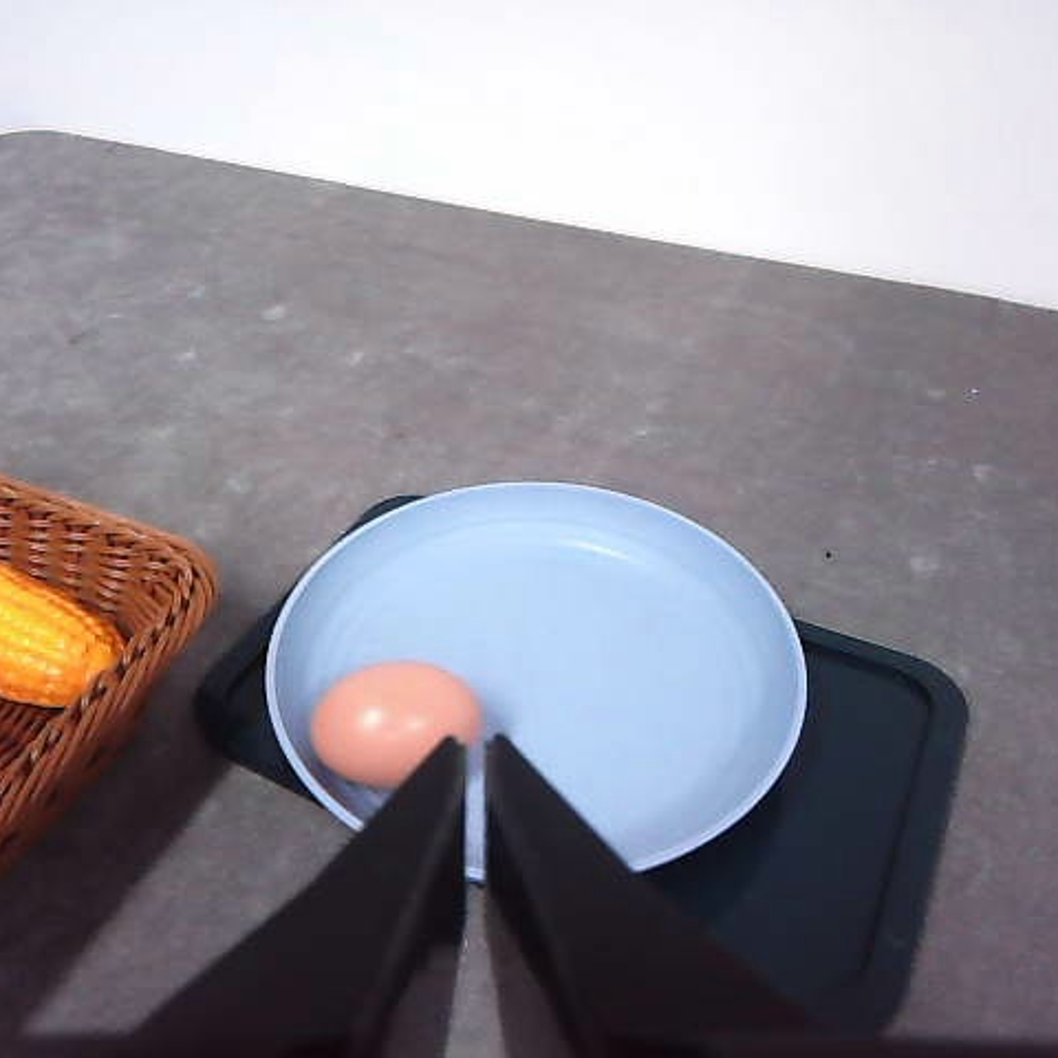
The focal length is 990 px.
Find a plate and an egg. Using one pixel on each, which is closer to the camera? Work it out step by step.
Plate: pixel (616, 638), depth ≈ 40.8 cm
Egg: pixel (386, 715), depth ≈ 33.5 cm
Depths: 33.5 < 40.8
Answer: egg
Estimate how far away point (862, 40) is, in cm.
59.5
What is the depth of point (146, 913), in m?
0.33
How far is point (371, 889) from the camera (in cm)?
8.5
